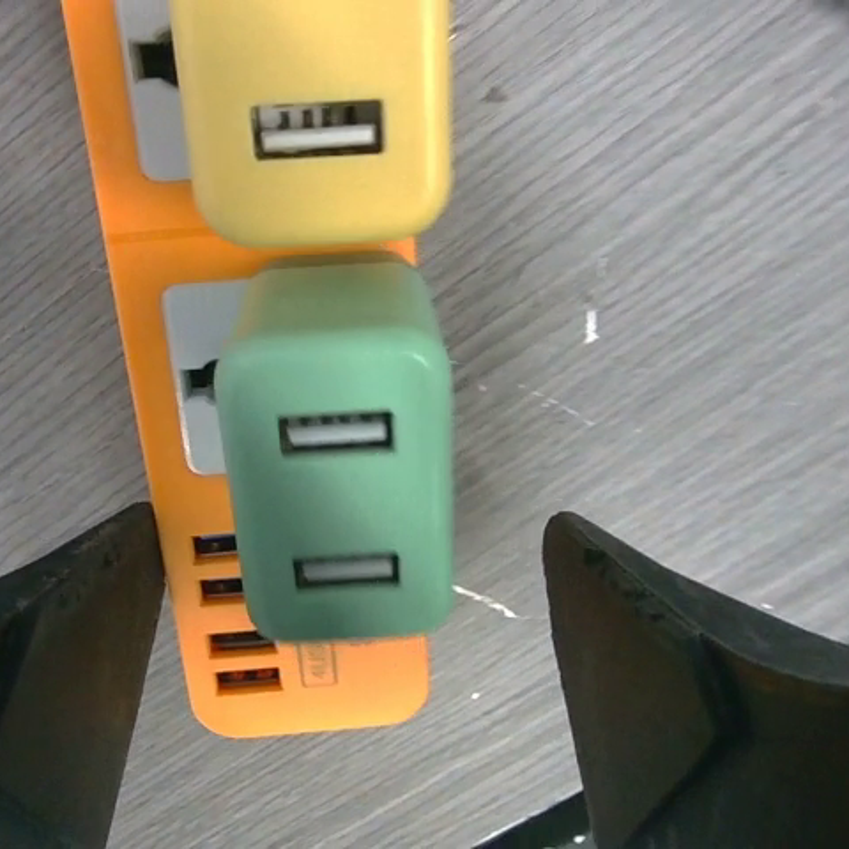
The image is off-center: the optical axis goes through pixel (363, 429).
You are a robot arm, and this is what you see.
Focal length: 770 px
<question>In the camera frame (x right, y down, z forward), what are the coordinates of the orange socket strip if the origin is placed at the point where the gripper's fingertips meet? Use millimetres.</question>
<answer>(-17, 34, 2)</answer>
